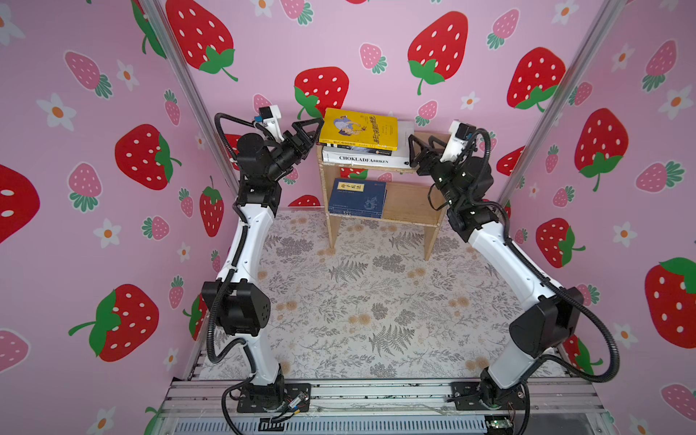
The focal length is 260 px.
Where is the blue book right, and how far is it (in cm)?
(363, 198), 91.4 cm
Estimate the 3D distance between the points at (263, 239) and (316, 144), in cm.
31.1
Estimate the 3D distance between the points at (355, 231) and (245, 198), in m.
0.63
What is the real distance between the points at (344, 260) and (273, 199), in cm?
51.6
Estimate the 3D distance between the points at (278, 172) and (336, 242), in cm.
53.2
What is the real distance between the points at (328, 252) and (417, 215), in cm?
39.1
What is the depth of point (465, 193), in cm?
57.0
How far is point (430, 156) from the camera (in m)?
0.61
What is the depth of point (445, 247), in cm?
110.7
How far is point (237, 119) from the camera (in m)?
0.61
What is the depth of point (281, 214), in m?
1.22
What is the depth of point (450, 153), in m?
0.61
